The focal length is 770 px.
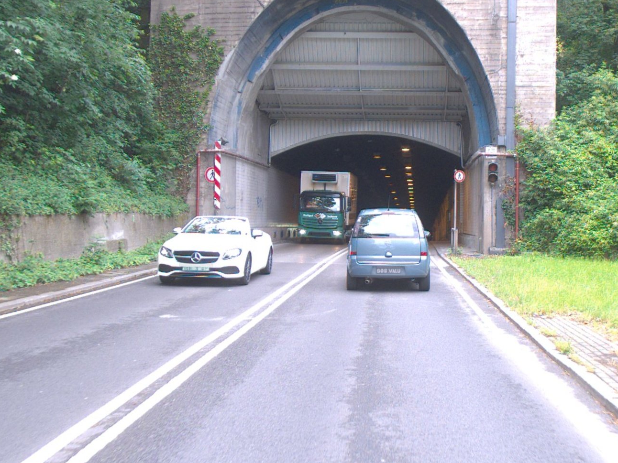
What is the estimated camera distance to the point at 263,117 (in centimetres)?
3783

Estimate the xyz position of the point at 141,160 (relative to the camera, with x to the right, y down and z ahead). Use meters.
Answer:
(-6.34, -2.57, 29.81)

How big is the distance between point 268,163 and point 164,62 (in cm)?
968

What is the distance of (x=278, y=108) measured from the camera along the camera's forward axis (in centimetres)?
3695

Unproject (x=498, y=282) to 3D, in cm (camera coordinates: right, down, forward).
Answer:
(371, 95, 1494)

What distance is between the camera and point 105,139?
2634cm

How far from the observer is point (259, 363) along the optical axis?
7.93m

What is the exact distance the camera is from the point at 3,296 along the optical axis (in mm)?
13287

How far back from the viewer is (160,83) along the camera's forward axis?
3057cm

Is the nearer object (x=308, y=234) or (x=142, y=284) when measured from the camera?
(x=142, y=284)

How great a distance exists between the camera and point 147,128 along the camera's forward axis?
29.8 metres

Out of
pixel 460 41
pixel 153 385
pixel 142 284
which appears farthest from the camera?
pixel 460 41

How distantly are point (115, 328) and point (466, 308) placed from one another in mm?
5528

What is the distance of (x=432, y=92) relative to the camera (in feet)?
113

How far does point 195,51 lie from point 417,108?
11142mm

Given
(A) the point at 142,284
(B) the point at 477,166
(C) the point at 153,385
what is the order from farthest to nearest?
1. (B) the point at 477,166
2. (A) the point at 142,284
3. (C) the point at 153,385

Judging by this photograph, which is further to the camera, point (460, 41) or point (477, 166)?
point (477, 166)

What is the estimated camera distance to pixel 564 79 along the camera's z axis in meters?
31.5

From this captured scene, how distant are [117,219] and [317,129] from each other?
18072 millimetres

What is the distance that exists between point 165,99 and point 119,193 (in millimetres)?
7342

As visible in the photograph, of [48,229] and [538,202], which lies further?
[538,202]

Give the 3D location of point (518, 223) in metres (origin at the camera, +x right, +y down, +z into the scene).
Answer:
(7.63, -0.26, 27.70)

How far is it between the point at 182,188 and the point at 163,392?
79.5ft
